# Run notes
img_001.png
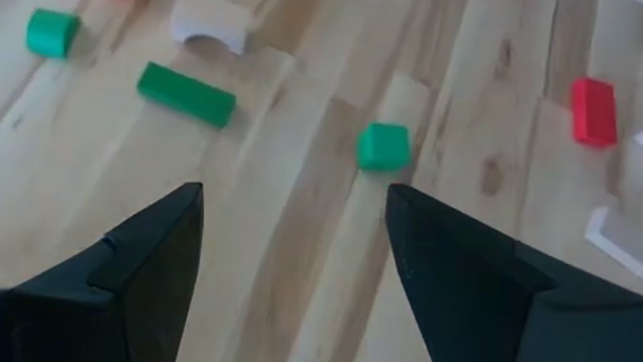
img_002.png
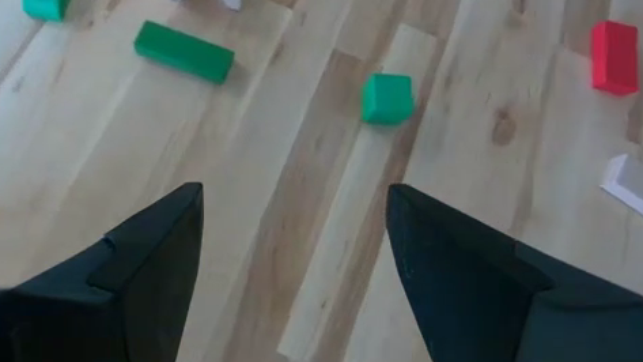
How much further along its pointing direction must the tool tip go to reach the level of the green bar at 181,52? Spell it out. twenty-five centimetres
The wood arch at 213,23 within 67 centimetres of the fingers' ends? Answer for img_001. yes
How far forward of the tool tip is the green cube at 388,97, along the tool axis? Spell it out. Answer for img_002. twenty-two centimetres
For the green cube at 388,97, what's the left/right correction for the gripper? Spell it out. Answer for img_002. right: eight centimetres
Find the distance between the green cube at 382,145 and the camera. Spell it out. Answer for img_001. thirty-four centimetres
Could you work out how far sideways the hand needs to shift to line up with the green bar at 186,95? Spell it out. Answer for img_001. left: seven centimetres
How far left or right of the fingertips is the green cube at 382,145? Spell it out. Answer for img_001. right: eight centimetres
